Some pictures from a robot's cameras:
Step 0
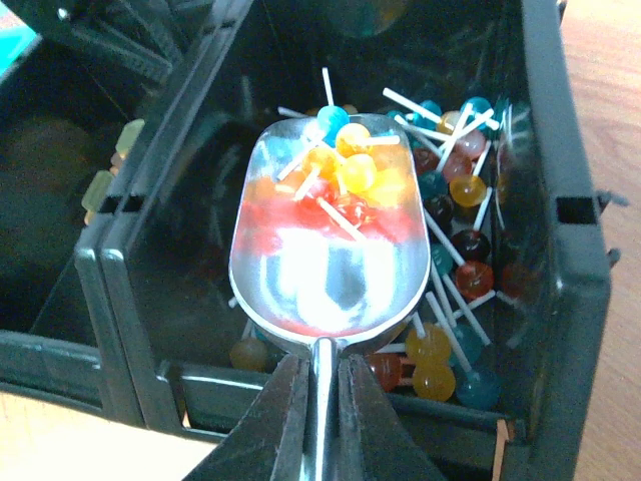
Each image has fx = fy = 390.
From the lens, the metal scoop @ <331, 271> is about 12cm away.
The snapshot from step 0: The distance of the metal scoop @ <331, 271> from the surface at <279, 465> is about 7cm.
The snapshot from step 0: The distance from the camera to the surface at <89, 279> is 11cm.
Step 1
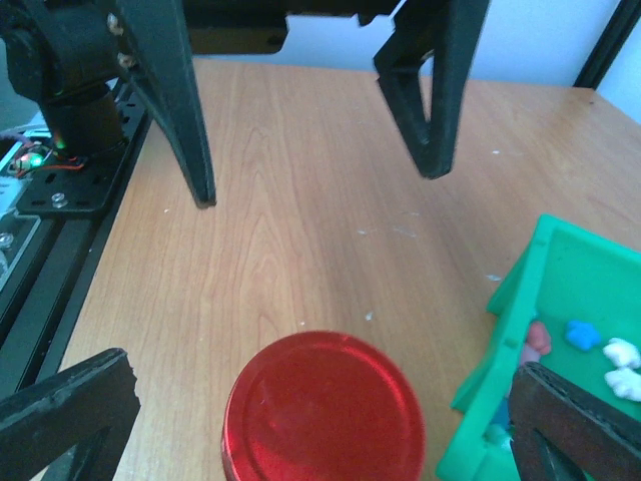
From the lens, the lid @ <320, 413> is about 12cm away.
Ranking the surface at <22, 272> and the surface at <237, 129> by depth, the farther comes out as the surface at <237, 129>.
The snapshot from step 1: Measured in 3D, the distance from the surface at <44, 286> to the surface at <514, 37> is 75cm.
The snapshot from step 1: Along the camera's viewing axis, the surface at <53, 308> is 27cm out.
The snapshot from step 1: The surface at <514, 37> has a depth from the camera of 66cm.
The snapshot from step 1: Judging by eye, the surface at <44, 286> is 28cm from the camera.
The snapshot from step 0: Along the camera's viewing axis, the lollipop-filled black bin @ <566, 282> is 8cm out.
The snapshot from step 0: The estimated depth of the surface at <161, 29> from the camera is 18cm.
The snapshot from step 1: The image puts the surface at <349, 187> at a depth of 40cm.
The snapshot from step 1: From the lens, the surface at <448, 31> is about 15cm away.
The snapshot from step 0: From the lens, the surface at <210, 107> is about 14cm away.
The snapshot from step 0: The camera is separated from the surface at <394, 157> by 14cm.
